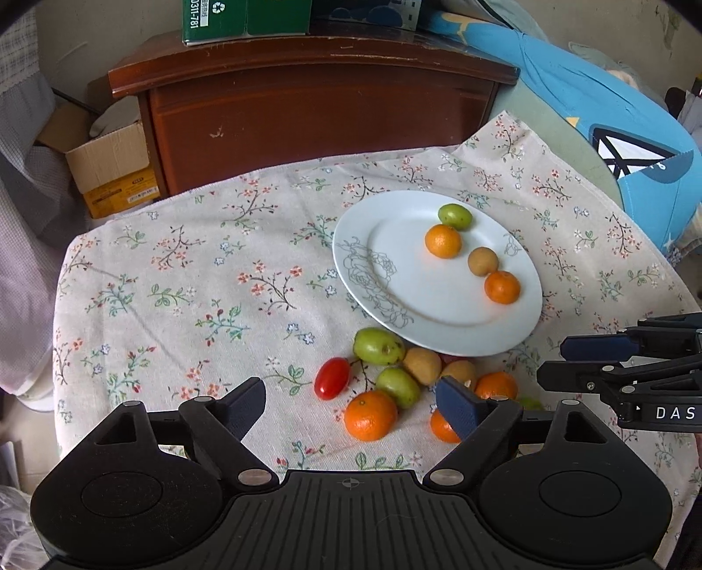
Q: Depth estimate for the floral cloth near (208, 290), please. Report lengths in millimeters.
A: 257 mm
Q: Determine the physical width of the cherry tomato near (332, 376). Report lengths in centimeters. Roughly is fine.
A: 2 cm
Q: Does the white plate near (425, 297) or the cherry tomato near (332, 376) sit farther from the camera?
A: the white plate
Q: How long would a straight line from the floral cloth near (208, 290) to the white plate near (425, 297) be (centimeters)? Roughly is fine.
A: 18 cm
